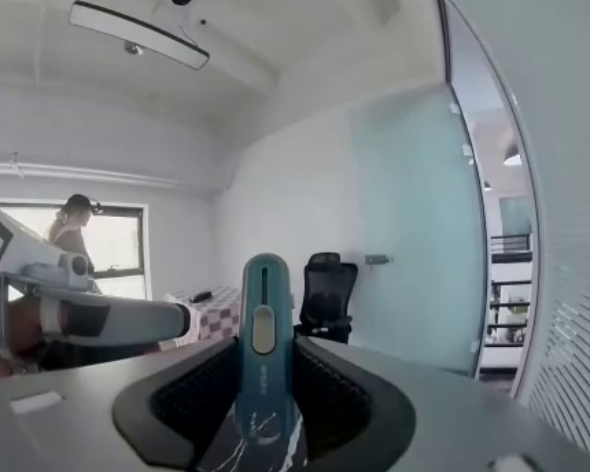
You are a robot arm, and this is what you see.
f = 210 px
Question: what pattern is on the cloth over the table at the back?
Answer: checkered, light and dark squares

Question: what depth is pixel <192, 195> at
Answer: 3.00 m

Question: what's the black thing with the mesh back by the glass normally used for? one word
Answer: sitting

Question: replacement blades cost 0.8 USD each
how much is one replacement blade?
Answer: 0.8 USD

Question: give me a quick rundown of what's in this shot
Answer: A gripper is holding a teal tool with a light slider over a grey surface, in a white-walled room. Behind it are a black office chair, a cloth-covered table and a frosted glass panel. Someone in a dark cap is by the window on the left, near a white robot arm.

